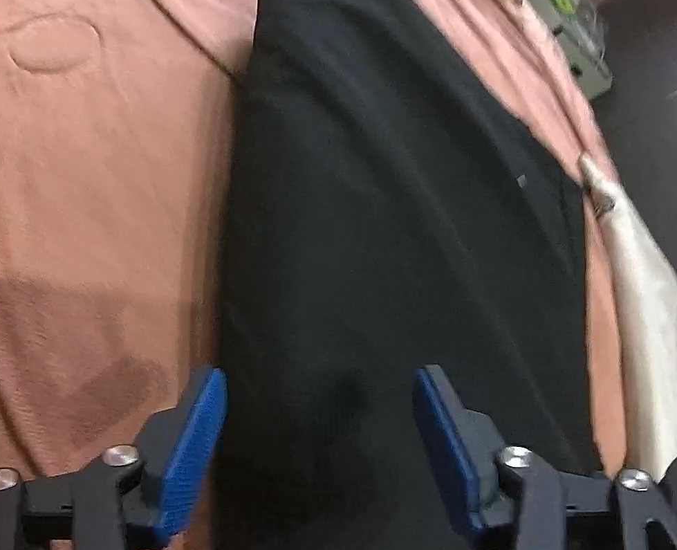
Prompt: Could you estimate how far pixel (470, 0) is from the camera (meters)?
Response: 0.517 meters

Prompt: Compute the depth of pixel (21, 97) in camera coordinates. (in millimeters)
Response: 145 millimeters

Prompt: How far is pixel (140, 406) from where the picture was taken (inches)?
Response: 5.6 inches

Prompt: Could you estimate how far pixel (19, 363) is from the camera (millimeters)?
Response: 119 millimeters

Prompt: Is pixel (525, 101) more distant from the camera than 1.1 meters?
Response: No

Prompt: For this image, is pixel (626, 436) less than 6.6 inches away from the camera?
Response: No

